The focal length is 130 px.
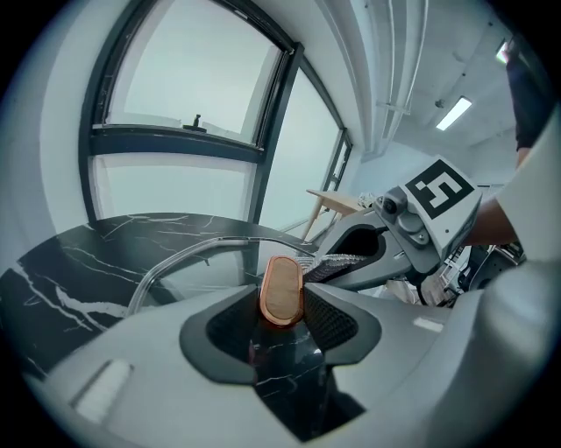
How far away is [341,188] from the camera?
2987 mm

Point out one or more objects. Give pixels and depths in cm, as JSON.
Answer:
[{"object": "knob", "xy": [281, 289], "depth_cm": 10.7}]

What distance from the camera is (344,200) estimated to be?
1002mm

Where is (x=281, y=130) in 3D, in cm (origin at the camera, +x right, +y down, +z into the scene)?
(1.1, -70.4, 91.7)

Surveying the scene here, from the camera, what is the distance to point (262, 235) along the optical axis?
0.28 meters

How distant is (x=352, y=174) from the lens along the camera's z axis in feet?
9.20

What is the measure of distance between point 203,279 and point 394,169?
4.15 meters

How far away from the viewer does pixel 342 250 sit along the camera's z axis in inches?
5.95

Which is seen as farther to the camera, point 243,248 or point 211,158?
point 211,158

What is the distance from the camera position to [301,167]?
1400mm

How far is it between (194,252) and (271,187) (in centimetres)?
102.5

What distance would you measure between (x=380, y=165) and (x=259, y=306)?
404.3cm

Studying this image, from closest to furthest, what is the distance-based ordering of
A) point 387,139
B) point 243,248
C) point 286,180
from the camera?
point 243,248
point 286,180
point 387,139

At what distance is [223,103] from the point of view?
0.53 m

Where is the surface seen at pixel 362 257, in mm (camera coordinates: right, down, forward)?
(89, 41, 128)

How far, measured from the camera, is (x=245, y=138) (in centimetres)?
74.4

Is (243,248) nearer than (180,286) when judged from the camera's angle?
No

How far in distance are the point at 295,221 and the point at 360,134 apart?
1.87m
